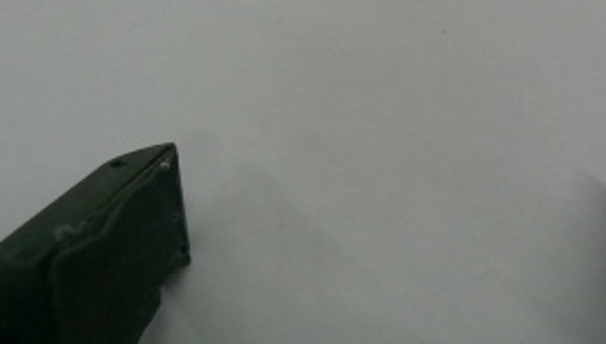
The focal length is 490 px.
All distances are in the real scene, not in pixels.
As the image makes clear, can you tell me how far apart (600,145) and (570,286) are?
3.3 centimetres

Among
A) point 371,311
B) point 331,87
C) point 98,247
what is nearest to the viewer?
point 98,247

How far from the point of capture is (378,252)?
0.099 meters

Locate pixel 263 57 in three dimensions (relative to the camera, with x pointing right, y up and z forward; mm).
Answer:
(-9, 28, 121)

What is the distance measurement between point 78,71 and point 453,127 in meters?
0.091

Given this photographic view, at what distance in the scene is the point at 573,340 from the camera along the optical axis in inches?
3.49

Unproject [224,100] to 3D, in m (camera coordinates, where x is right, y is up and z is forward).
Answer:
(-0.018, 0.017, 0.117)

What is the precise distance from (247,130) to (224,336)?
4.3 centimetres

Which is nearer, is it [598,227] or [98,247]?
[98,247]

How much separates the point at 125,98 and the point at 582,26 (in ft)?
0.375

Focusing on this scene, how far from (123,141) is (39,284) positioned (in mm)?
62

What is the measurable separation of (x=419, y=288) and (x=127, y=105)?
3.06 inches

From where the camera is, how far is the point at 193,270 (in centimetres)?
10.3

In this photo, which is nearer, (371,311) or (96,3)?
(371,311)

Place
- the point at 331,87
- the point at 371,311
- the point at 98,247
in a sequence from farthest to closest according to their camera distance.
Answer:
the point at 331,87 → the point at 371,311 → the point at 98,247

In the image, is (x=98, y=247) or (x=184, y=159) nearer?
(x=98, y=247)

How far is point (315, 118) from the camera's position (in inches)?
4.44

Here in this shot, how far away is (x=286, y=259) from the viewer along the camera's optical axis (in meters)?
0.101

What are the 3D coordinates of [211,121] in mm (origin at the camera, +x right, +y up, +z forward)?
(-20, 12, 116)

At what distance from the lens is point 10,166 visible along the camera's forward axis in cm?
11.7

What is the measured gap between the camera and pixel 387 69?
0.380ft

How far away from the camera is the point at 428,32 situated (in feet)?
0.390

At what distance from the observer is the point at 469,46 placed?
11.6cm
